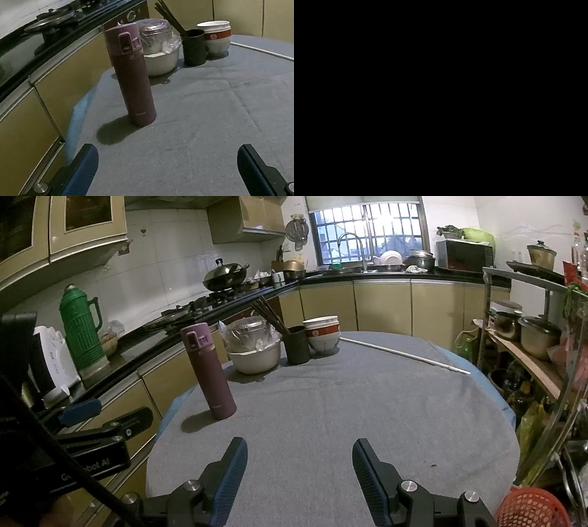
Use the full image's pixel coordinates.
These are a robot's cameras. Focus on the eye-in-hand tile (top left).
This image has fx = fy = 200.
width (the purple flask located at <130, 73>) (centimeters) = 6.1
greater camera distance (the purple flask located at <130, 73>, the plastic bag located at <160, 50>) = plastic bag
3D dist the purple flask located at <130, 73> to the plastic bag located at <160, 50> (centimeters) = 20.9
